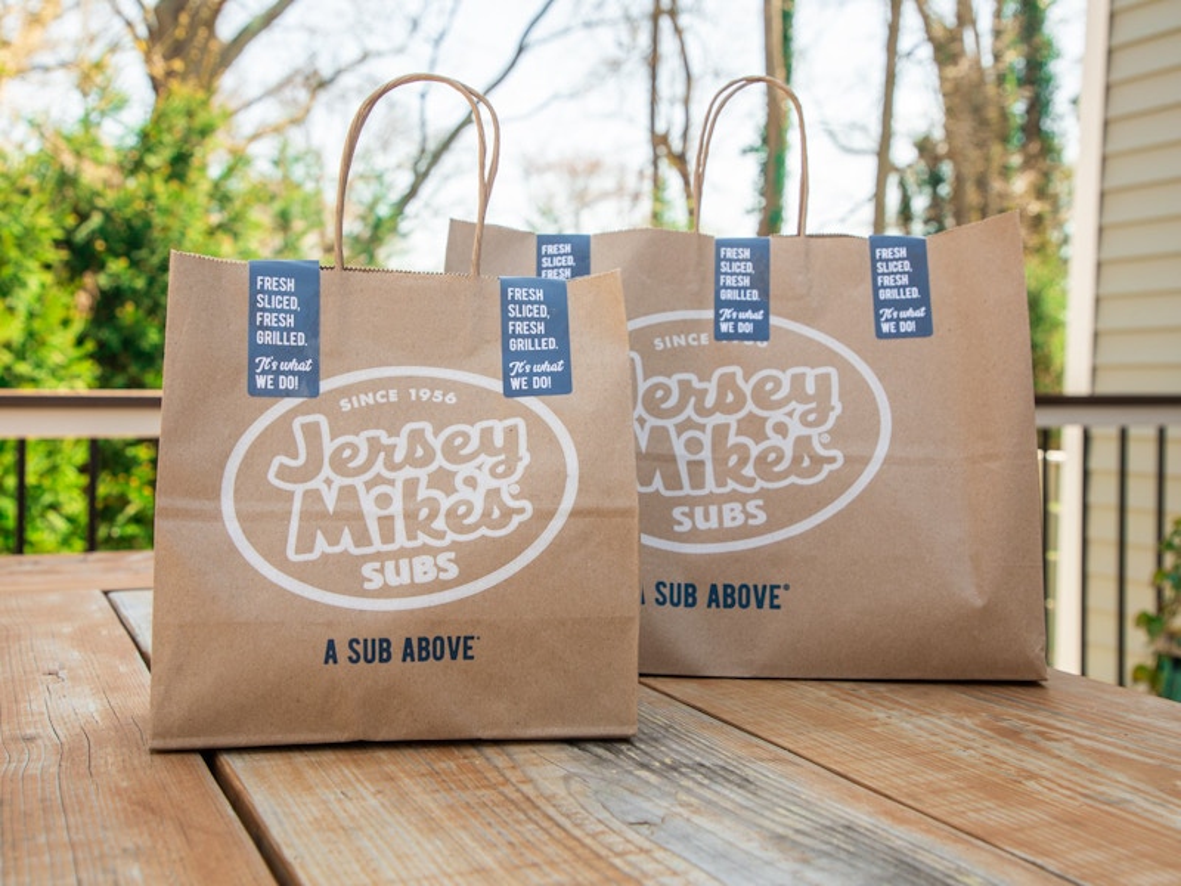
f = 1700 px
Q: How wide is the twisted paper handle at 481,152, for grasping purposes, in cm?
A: 9 cm
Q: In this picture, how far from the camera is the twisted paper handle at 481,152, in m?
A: 0.91 m
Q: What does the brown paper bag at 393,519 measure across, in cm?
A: 28 cm
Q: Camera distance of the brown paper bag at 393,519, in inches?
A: 35 in
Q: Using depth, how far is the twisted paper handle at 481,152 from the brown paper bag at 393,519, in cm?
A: 20 cm
